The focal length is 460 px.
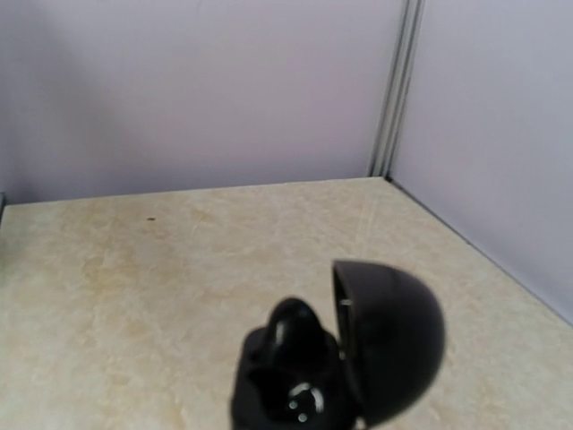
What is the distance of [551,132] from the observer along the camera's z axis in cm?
60.4

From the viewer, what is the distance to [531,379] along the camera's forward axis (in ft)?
1.52

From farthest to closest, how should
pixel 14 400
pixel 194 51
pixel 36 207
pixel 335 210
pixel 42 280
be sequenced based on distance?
pixel 335 210, pixel 194 51, pixel 36 207, pixel 42 280, pixel 14 400

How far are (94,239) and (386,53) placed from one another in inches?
25.15

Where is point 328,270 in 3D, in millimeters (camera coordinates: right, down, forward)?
(62, 75, 612)

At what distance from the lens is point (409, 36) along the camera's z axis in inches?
33.07

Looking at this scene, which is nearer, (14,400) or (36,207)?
(14,400)

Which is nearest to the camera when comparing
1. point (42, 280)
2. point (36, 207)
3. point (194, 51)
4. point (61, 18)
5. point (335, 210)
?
point (42, 280)

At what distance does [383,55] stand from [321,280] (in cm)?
50.7

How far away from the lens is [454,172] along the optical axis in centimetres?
79.7

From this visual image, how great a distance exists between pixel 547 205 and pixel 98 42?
2.361ft

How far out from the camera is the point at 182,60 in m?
0.71

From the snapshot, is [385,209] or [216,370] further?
[385,209]

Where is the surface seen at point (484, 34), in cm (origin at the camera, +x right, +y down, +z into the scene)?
(33.6, -30.0, 69.1)

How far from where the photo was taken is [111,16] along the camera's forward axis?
632mm

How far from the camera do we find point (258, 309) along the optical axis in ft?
1.72

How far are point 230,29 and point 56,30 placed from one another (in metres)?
0.27

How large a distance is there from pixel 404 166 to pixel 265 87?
0.34m

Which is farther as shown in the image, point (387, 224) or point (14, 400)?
point (387, 224)

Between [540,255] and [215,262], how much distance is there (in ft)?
1.59

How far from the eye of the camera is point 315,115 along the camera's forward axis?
2.845ft

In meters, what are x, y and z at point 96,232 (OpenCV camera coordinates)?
(-0.264, 0.024, 0.623)

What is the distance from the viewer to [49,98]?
2.148 feet
